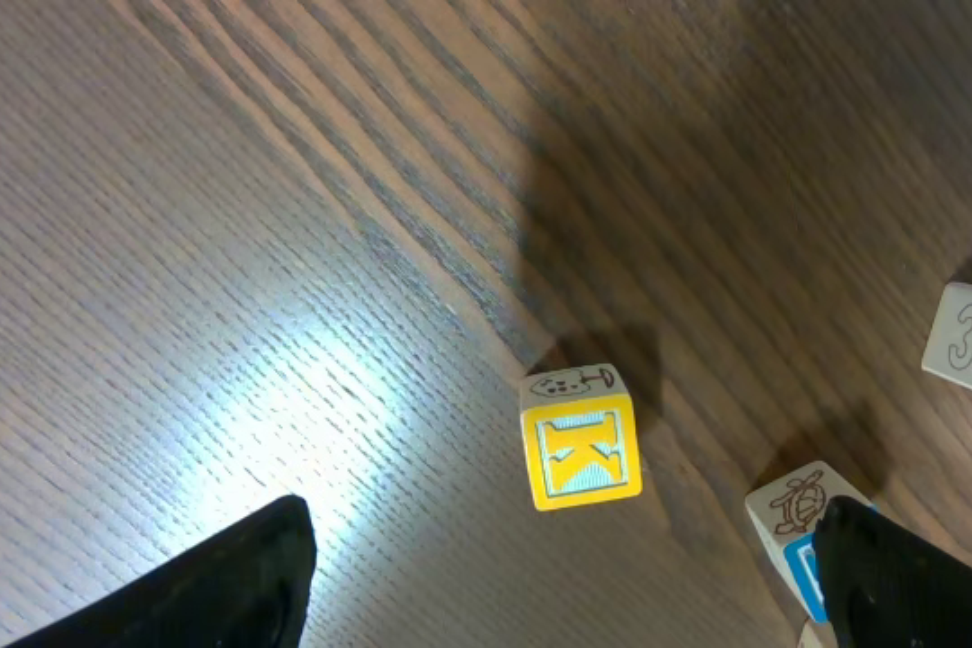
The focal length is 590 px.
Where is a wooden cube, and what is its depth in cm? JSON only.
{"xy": [578, 420], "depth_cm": 15.4}
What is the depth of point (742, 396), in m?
0.188
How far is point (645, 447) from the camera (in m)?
0.189
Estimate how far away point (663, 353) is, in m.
0.183
